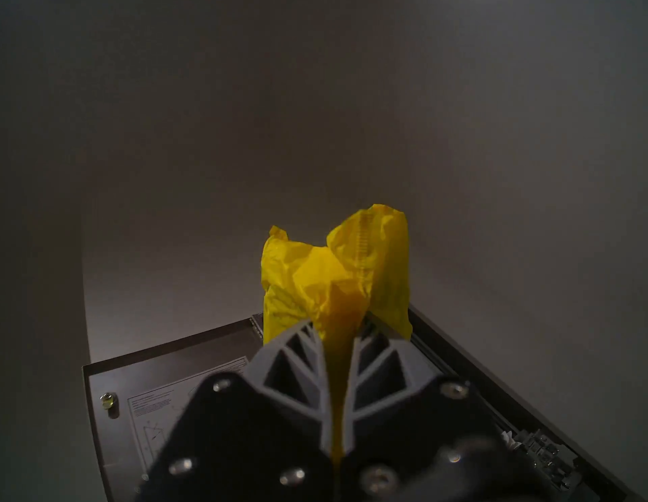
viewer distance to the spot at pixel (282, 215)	107.4 centimeters
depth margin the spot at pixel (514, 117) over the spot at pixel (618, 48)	20.5 centimeters
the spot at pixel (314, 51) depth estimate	107.2 centimeters
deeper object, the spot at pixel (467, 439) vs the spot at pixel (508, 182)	the spot at pixel (508, 182)
